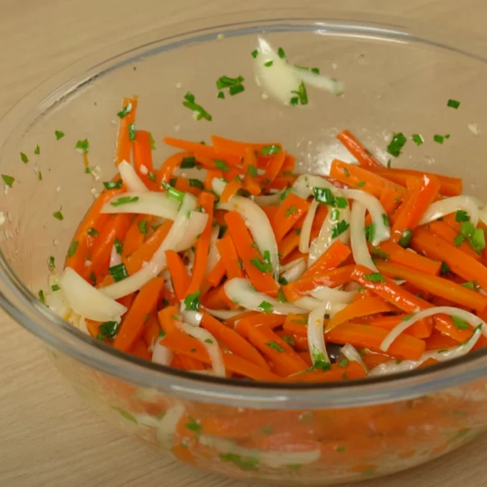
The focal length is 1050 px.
the julienned carrot at (365,338), width
Answer in a sentence. Side to side, the width of the julienned carrot at (365,338) is about 0.9 cm.
how big is the julienned carrot at (365,338) lengthwise
Answer in a sentence. The length of the julienned carrot at (365,338) is about 5.4 cm.
